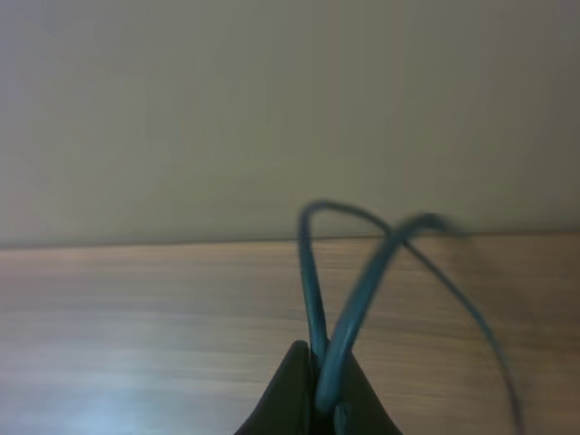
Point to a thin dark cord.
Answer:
[312,278]

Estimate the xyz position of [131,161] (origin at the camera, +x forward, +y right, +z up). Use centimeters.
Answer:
(42.6, -16.6, 5.9)

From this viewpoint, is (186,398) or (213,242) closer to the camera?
(186,398)

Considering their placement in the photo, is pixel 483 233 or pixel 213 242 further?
pixel 213 242

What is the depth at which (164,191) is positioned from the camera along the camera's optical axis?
456 mm

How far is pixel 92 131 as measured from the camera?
40.1cm

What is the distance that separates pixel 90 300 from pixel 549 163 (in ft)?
1.699

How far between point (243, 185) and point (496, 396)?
307mm

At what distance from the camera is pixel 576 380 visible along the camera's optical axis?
29.5cm

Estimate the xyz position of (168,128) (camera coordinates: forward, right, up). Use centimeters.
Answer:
(38.3, -11.5, 8.5)

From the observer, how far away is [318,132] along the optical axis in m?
0.357

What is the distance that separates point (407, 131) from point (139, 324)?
1.138 feet

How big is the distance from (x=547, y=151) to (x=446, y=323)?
0.590 feet

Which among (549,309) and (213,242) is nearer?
(549,309)

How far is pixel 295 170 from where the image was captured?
1.306 feet

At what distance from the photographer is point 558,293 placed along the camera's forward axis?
34.3 centimetres

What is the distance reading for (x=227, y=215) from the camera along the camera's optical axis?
471 mm

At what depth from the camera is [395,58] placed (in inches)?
11.47
